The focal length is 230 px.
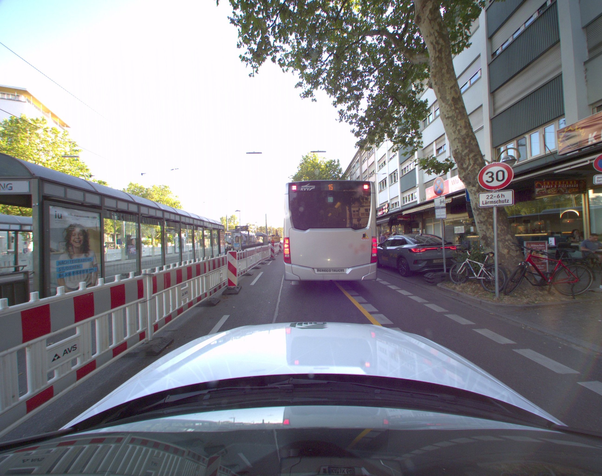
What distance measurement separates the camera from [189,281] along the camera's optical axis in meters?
4.51

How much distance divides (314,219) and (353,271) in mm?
1693

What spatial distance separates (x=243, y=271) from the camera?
29.8ft

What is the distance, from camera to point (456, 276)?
6.59 meters

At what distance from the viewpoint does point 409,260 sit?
26.7ft

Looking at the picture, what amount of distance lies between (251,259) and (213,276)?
491 cm

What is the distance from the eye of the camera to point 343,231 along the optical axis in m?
5.96

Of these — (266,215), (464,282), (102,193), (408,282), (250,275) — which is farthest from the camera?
(266,215)

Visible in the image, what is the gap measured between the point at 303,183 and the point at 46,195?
5.20m

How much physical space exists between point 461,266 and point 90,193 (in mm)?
9701

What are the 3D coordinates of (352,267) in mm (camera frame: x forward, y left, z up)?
(5917, -1239, -788)

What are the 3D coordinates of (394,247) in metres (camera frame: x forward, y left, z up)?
(9.32, -3.72, -0.43)

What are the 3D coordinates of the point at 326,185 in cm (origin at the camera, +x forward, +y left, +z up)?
(605, -56, 135)

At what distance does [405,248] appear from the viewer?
8459 mm

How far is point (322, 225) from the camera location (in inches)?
236

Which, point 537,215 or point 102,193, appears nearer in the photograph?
point 102,193

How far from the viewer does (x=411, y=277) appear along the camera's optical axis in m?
8.31

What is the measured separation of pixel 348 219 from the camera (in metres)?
5.97

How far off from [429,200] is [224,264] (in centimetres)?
1262

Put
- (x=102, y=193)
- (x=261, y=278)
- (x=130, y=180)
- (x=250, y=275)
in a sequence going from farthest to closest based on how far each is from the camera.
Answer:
(x=250, y=275)
(x=261, y=278)
(x=102, y=193)
(x=130, y=180)

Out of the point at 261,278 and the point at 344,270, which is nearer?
the point at 344,270

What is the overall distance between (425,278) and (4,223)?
18288 millimetres

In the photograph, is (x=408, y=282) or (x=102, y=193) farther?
(x=408, y=282)
